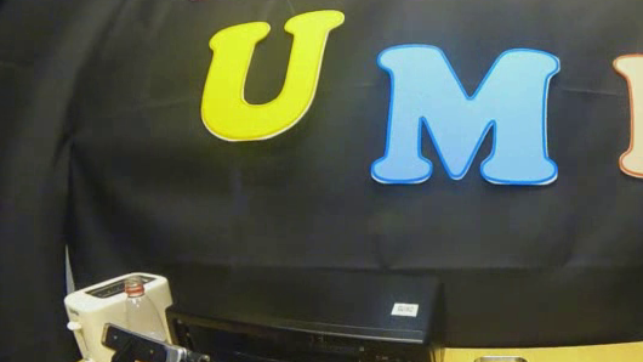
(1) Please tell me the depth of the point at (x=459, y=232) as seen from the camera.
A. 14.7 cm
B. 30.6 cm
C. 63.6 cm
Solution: C.
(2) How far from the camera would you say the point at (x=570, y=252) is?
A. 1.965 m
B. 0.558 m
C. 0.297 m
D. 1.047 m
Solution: B.
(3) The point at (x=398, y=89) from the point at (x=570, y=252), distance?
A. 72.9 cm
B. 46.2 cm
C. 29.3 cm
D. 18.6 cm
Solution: B.
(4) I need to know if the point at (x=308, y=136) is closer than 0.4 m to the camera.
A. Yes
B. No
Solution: B.
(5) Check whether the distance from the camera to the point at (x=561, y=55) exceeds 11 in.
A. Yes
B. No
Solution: A.
